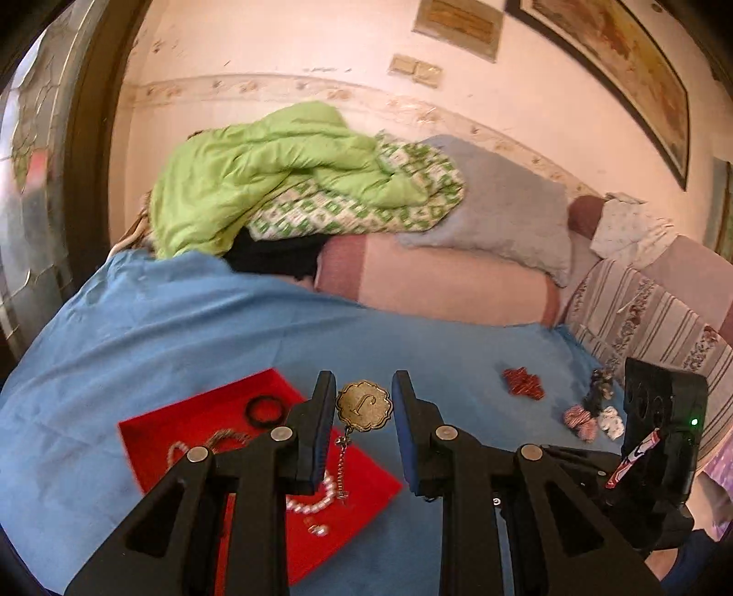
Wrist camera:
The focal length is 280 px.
Depth to the scalloped gold medallion near [365, 405], please.
A: 2.2 inches
B: 4.4 inches
C: 18.4 inches
D: 9.1 inches

B

camera to the spot at [347, 339] distance pls
A: 15.3 inches
B: 21.6 inches

B

From the viewpoint of this shot, is the blue bedsheet near [183, 329] under 40 inches away?
A: Yes
B: No

A

i need the depth for the red tray near [366, 482]
A: 18.0 inches
B: 28.4 inches
C: 11.4 inches
D: 7.2 inches

C

Tell me which of the spot at [572, 372] and the spot at [186, 384] sits nearer to the lens.
A: the spot at [186, 384]
B: the spot at [572, 372]

A

closer to camera: the spot at [578, 134] or the spot at [269, 394]?
A: the spot at [269, 394]
B: the spot at [578, 134]

A

